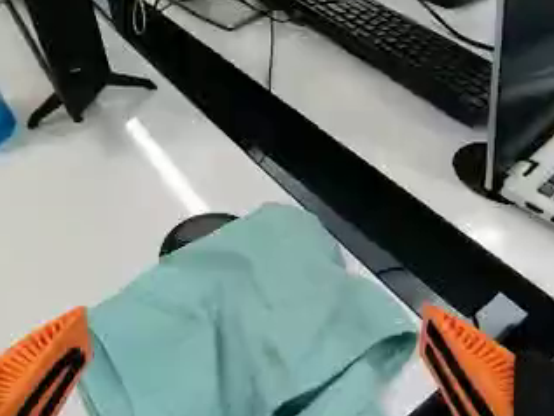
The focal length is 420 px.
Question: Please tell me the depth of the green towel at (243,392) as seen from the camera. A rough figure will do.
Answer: The green towel at (243,392) is at a depth of 250 millimeters.

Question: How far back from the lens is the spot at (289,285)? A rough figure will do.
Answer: The depth at the spot at (289,285) is 285 millimeters.

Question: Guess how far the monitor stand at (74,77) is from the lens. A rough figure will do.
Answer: Measured from the camera, the monitor stand at (74,77) is 384 millimeters away.

